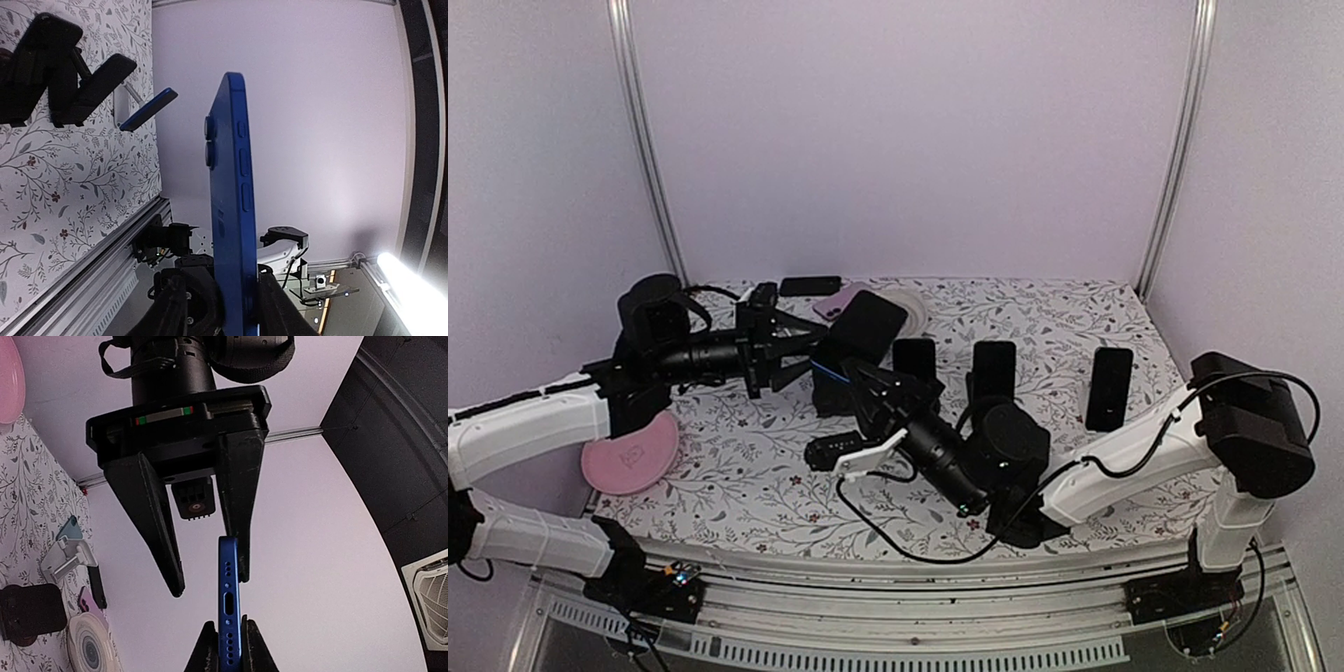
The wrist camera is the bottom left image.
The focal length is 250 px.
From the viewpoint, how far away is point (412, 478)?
7.607 ft

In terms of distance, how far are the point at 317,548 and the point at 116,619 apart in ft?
2.14

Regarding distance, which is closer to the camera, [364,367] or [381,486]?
[364,367]

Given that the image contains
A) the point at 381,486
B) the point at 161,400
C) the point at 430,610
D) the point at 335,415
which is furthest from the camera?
the point at 335,415

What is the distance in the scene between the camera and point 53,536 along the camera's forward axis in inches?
17.33

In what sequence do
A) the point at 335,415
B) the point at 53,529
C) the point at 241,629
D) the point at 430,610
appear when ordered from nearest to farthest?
the point at 241,629 → the point at 53,529 → the point at 430,610 → the point at 335,415

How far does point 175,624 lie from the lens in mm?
617

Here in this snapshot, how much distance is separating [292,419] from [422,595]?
2.35 m

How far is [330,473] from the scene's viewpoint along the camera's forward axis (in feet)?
2.88

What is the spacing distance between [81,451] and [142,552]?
357mm

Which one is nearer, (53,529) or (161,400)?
(161,400)

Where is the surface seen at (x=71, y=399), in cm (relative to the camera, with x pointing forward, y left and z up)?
(48.4, 37.2, 25.6)

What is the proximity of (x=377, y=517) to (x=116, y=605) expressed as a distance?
3522mm

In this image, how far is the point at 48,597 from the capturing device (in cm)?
25.8

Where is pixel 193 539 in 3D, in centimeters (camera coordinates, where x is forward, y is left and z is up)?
(73.1, 9.3, -10.7)

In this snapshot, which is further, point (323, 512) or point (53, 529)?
point (323, 512)

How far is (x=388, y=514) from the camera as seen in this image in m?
2.85

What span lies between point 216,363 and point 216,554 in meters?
0.60

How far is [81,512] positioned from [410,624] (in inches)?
46.06

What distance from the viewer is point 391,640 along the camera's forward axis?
611 millimetres

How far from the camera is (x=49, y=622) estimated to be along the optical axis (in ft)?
0.80

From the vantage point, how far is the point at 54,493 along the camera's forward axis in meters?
0.50

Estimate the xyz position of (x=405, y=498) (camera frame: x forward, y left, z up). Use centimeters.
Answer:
(250.0, -226.3, 6.9)
